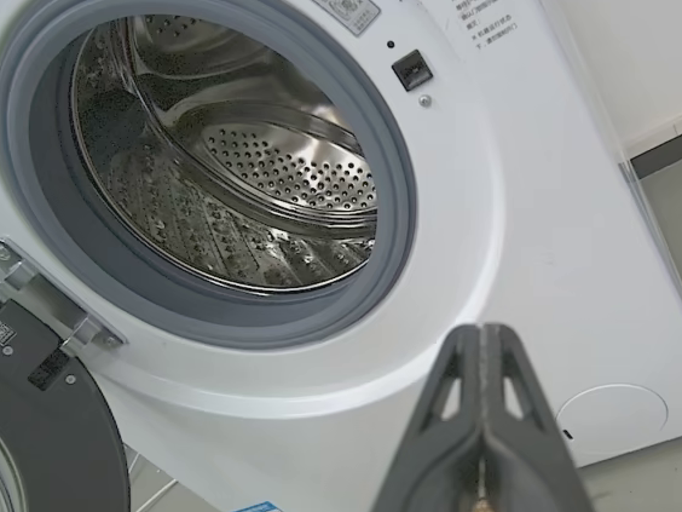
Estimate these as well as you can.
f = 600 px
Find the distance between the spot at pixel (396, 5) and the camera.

0.413 meters

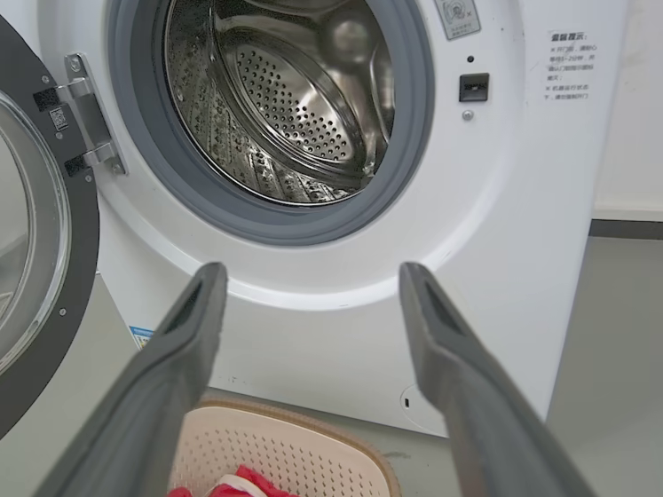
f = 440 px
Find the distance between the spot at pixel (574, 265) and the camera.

0.405 meters

